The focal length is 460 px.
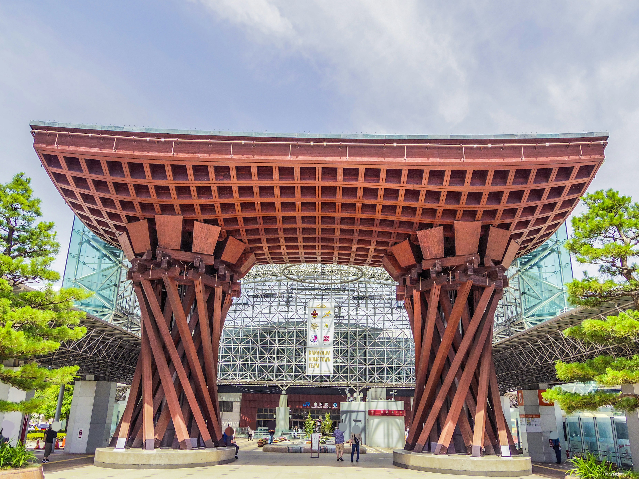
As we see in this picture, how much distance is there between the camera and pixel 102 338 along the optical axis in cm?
2926

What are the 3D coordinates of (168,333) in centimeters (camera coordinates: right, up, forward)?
(-643, -398, 1967)

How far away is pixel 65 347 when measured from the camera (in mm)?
27076

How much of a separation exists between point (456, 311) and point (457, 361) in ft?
6.91

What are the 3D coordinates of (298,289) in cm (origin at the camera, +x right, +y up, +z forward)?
(-281, -653, 6094)

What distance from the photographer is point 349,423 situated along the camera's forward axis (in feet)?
138

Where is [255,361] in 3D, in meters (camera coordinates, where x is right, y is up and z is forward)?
(-8.07, -15.35, 58.32)

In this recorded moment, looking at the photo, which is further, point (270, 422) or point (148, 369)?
point (270, 422)

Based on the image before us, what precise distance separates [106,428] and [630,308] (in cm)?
3169

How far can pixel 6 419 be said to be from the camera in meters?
20.8

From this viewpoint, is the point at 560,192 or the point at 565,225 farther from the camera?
the point at 565,225

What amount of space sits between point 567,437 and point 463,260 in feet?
61.5

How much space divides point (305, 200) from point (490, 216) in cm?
821

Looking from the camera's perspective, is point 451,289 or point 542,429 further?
point 542,429

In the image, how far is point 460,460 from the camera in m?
17.5

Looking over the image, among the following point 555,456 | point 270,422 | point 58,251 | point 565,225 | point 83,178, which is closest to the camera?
point 58,251

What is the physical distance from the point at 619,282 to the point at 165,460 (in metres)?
16.6

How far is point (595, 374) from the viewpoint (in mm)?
11923

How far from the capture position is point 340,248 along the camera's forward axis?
84.0 feet

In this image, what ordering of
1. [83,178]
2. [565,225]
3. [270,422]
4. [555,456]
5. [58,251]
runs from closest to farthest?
1. [58,251]
2. [83,178]
3. [555,456]
4. [565,225]
5. [270,422]

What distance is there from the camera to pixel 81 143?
58.0ft

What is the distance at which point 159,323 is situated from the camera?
1983 centimetres

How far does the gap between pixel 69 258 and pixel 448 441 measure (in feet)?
111
